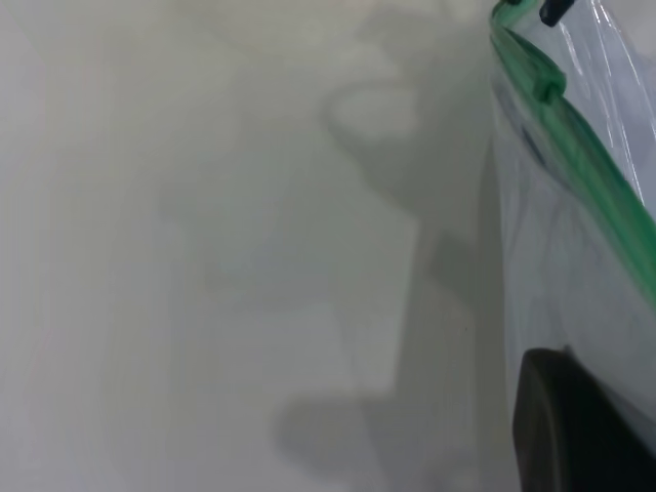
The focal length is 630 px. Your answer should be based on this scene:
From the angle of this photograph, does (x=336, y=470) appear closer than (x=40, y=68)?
Yes

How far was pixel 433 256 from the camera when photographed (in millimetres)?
320

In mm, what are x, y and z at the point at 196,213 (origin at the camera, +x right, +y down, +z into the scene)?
(-73, -21, 332)

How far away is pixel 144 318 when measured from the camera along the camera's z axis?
31.9 cm

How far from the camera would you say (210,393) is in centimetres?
30.6

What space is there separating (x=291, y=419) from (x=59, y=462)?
0.112 metres

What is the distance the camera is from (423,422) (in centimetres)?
29.5

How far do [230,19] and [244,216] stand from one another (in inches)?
4.71

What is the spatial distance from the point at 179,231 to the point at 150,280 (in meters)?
0.030

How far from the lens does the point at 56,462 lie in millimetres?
302

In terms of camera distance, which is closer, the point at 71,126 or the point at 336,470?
the point at 336,470

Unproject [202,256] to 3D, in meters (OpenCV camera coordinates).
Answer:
(-0.069, 0.002, 0.326)

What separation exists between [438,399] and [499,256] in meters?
0.077

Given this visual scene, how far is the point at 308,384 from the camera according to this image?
1.001 ft

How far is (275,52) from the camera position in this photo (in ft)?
1.167

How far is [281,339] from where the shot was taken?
312mm

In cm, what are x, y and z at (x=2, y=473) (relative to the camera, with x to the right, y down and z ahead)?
(-15.9, 10.5, 30.2)

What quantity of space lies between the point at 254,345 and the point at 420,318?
84 mm

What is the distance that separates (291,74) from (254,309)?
0.134 meters

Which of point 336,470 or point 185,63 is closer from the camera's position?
point 336,470

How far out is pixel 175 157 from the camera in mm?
342
